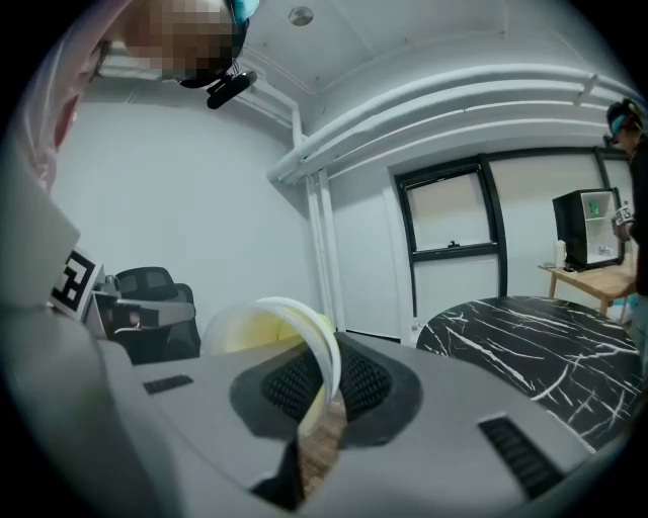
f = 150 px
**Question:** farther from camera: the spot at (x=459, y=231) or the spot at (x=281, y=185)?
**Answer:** The spot at (x=281, y=185) is deeper.

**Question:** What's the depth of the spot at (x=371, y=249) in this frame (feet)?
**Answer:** Maybe 4.9ft.

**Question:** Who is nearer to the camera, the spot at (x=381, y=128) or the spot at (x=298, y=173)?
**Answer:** Pretty sure it's the spot at (x=381, y=128).

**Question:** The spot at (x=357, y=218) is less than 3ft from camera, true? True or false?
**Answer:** false

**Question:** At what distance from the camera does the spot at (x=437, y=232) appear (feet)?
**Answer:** 4.4ft.

